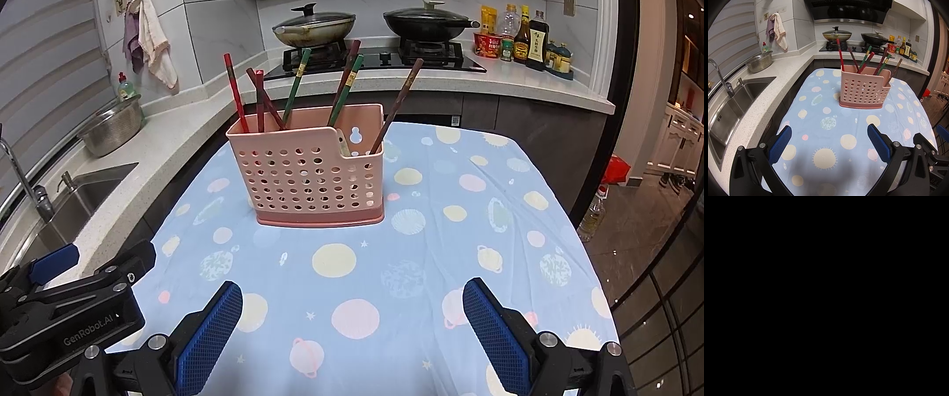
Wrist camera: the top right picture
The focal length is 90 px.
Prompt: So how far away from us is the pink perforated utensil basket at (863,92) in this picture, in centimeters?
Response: 29.6 cm

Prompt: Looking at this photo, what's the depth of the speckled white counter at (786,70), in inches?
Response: 19.9 in

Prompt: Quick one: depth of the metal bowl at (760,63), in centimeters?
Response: 53.8 cm

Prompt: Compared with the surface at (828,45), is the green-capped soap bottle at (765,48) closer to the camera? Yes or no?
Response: yes

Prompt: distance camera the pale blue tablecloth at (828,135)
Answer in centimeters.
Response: 26.8 cm

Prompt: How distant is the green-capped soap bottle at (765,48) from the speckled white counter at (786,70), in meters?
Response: 0.508 m

